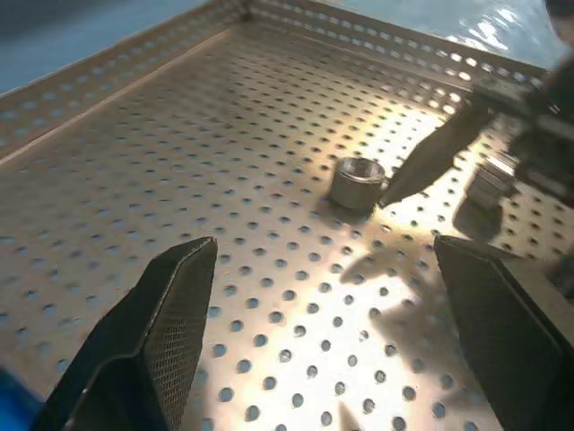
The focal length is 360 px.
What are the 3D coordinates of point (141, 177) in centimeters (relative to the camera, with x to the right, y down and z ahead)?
(-10.7, -2.8, 25.8)

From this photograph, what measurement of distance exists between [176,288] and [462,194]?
0.824 feet

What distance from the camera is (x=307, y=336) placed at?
0.625ft

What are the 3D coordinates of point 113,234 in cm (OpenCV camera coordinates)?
(-11.2, 1.2, 22.7)

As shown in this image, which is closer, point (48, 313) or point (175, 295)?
point (175, 295)

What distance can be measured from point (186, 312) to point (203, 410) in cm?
11.5

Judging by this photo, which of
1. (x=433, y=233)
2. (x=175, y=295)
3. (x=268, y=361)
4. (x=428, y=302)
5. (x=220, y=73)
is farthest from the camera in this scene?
(x=220, y=73)

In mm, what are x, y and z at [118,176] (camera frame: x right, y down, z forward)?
(-124, -29, 258)

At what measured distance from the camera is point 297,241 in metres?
0.230

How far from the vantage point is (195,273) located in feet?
0.282

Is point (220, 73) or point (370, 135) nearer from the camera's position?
point (370, 135)

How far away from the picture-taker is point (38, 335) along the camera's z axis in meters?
0.184

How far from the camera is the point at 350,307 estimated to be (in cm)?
20.3

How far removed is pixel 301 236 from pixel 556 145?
14.3 centimetres

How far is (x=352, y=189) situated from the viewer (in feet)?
0.772

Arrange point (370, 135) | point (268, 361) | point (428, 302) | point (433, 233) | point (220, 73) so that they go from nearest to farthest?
point (268, 361) < point (428, 302) < point (433, 233) < point (370, 135) < point (220, 73)

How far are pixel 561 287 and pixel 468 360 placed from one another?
7.18 inches

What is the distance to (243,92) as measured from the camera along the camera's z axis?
0.334 metres

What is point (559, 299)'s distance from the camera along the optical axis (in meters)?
0.066

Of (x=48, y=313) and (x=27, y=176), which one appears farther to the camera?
(x=27, y=176)

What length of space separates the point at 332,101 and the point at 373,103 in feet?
0.131

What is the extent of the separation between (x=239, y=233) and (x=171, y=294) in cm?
16.2

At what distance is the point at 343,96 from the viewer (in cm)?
34.3
